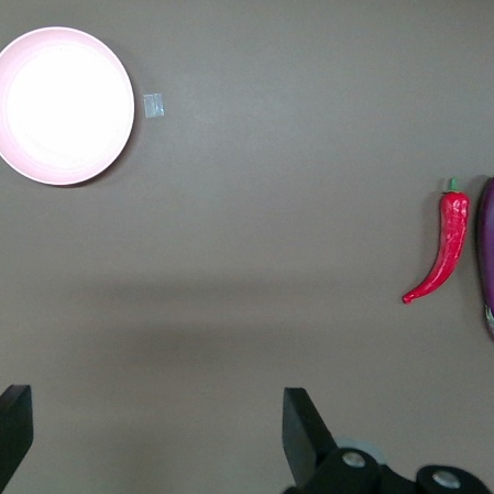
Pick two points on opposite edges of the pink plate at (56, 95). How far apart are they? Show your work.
True size ≈ 19.7 cm
Opposite edges: (58, 28), (58, 184)
Size in pixels = 184 - 28 = 156 px
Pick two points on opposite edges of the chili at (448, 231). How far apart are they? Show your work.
True size ≈ 14.2 cm
Opposite edges: (424, 295), (463, 193)
Size in pixels = sqrt((463 - 424)^2 + (295 - 193)^2) = 109 px
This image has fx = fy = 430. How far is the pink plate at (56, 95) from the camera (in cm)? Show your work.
Distance from the camera = focal length * true size / size in pixels = 430 * 19.7 / 156 = 54.3 cm
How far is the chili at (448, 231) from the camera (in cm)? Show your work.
Distance from the camera = focal length * true size / size in pixels = 430 * 14.2 / 109 = 56.0 cm
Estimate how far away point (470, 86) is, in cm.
54.4
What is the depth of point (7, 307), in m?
0.604
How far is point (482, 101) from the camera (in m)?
0.546
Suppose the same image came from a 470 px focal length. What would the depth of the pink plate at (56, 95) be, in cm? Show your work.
Distance from the camera = focal length * true size / size in pixels = 470 * 19.7 / 156 = 59.4 cm
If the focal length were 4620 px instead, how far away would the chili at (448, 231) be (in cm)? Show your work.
Distance from the camera = focal length * true size / size in pixels = 4620 * 14.2 / 109 = 601.9 cm
